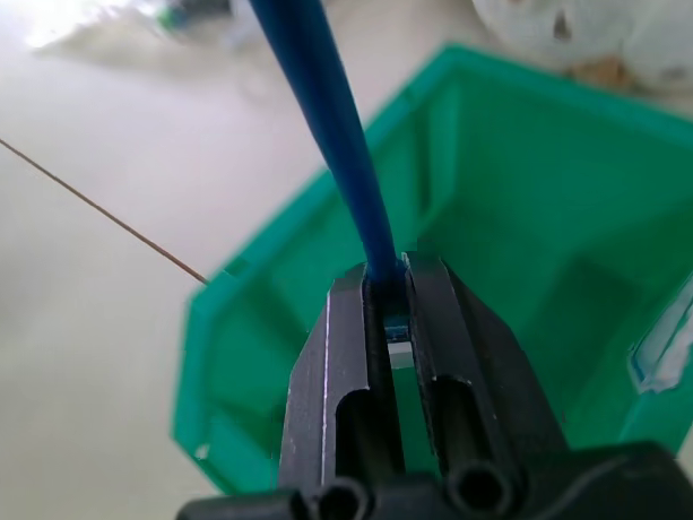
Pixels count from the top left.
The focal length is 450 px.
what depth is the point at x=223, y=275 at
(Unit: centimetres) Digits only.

15.6

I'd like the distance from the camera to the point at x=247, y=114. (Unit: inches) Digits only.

14.4

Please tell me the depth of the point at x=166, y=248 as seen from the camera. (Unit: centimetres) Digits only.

30.9

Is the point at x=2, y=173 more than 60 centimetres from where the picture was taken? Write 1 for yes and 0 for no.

0

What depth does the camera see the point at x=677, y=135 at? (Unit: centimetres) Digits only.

15.7

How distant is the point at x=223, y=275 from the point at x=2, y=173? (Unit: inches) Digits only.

13.7

